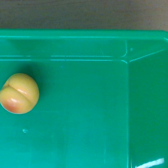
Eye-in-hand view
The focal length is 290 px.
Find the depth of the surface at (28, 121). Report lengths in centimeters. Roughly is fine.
The camera is 48 cm from the surface at (28, 121).

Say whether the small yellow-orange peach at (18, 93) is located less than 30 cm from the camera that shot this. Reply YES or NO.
NO.

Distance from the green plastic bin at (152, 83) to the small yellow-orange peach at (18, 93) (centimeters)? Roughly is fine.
The distance is about 19 cm.

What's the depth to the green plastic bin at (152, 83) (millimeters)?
I'd estimate 422 mm.

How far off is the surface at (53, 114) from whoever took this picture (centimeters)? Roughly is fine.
That's 48 cm.

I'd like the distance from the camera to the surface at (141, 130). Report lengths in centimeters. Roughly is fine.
46 cm.

